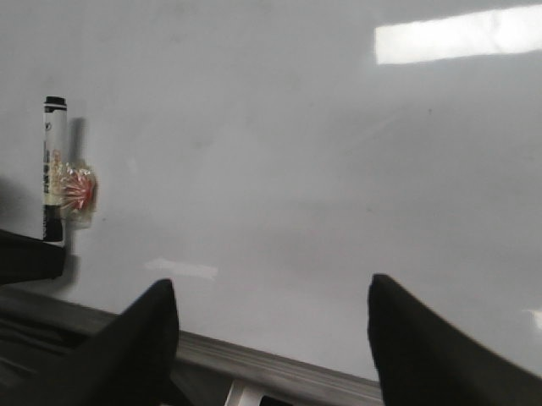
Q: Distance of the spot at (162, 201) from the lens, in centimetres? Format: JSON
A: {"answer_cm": 29.7}
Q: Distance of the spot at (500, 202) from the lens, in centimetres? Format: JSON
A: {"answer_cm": 21.5}
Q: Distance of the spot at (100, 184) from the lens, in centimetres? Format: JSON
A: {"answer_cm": 32.0}
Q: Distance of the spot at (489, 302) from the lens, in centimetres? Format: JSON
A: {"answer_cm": 21.5}
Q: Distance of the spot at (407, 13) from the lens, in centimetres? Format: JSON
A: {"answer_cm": 23.7}
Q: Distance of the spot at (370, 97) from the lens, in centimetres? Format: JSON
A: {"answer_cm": 24.3}
